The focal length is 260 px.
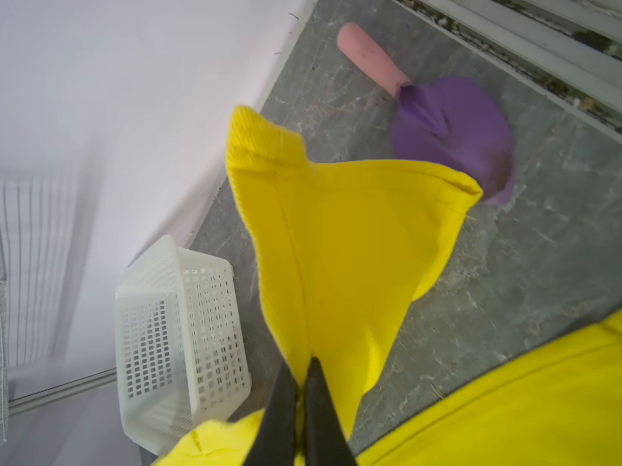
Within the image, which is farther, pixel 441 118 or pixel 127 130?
pixel 127 130

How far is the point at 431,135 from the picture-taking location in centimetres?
20.5

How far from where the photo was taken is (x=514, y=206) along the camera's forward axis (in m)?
0.195

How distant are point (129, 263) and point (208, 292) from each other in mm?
280

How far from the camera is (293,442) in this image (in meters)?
0.061

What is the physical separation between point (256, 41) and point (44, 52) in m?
0.232

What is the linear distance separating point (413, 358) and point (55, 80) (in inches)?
17.78

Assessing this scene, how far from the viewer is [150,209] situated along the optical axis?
0.447 meters

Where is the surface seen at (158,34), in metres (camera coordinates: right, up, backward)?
(-0.175, 0.212, -0.284)

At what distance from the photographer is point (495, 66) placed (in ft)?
0.663

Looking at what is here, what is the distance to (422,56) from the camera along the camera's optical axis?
233 millimetres

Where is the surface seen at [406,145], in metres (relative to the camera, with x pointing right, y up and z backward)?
(0.076, 0.066, -0.215)

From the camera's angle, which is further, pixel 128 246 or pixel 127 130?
pixel 128 246

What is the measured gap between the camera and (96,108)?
0.301 meters

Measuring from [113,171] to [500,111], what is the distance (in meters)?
0.460

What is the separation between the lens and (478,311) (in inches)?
8.22

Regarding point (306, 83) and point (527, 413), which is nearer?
point (527, 413)
